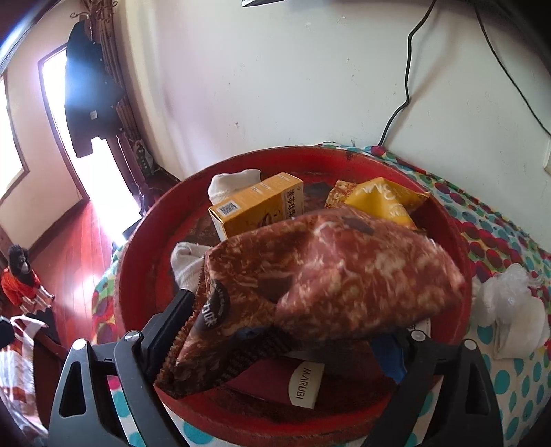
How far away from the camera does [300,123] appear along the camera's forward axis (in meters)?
0.43

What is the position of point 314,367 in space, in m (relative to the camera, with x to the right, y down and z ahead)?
(0.022, 0.074, 0.099)

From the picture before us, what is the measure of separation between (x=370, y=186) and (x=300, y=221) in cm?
10.4

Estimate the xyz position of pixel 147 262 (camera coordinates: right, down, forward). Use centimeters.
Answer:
(-13.6, 3.1, 19.5)

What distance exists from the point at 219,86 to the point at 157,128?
104.2cm

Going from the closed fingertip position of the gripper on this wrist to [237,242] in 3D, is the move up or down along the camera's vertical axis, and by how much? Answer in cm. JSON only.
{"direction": "up", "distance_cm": 3.3}

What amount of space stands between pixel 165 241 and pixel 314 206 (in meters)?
0.18

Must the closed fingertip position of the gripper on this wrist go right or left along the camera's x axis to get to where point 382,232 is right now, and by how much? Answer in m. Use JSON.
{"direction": "right", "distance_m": 0.038}

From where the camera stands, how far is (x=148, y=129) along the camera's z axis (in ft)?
4.79

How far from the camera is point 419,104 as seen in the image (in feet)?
0.74

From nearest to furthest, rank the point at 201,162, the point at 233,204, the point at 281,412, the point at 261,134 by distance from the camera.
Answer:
the point at 281,412 < the point at 233,204 < the point at 261,134 < the point at 201,162

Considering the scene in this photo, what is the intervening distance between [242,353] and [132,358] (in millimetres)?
41

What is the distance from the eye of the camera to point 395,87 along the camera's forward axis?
23.5 centimetres

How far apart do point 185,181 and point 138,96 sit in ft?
5.96

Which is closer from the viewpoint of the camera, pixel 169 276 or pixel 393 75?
pixel 169 276

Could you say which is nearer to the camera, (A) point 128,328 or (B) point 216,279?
(B) point 216,279

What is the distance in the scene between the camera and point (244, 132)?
0.59 metres

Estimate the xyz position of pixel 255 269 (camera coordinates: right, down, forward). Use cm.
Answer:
(-0.7, 1.3, 7.6)

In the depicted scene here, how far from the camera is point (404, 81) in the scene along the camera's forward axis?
0.22 meters

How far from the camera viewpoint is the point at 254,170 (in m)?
0.23

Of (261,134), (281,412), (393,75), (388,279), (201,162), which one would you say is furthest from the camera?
(201,162)

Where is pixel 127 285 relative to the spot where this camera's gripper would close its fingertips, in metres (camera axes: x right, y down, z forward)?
(-0.130, 0.010, 0.021)

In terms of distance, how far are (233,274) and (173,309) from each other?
3.6cm

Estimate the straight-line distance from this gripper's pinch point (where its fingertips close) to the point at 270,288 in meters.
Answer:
0.06

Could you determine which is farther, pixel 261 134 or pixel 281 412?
pixel 261 134

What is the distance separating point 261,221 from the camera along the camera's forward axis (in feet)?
0.60

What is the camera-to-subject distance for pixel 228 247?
80mm
